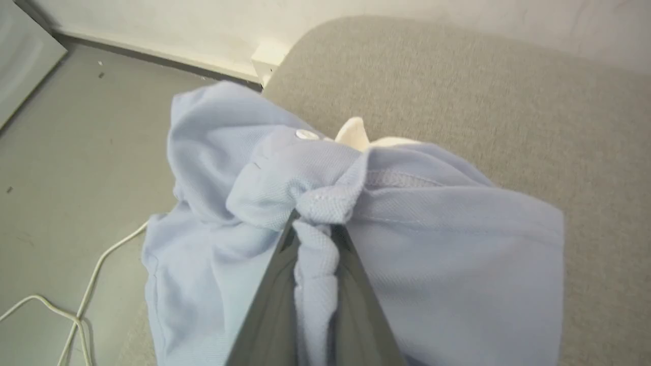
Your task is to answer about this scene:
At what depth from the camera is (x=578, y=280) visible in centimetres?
15.1

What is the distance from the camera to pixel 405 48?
0.28m

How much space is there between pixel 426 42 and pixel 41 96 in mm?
1493

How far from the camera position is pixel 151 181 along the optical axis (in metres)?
0.73

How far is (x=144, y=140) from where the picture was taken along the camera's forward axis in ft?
2.73

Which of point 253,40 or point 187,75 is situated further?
point 187,75

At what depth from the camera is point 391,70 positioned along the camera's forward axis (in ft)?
0.85

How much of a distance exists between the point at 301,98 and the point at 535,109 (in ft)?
0.71

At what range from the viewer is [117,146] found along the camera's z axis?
808 mm

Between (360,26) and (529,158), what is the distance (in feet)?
0.79

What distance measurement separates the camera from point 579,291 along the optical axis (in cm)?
14.9

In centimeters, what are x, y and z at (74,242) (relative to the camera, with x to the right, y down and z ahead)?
(-67.8, 17.2, 66.2)

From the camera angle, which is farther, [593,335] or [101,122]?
[101,122]

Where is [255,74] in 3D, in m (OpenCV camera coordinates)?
(-0.207, -0.320, 0.770)

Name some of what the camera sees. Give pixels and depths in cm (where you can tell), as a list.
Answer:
- garment (457,244)
- white button (307,134)
- white cable (90,287)
- grey floor (66,152): 79.6 cm

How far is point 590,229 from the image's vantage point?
163mm

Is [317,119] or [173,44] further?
[173,44]

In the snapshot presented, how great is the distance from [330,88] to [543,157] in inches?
7.65
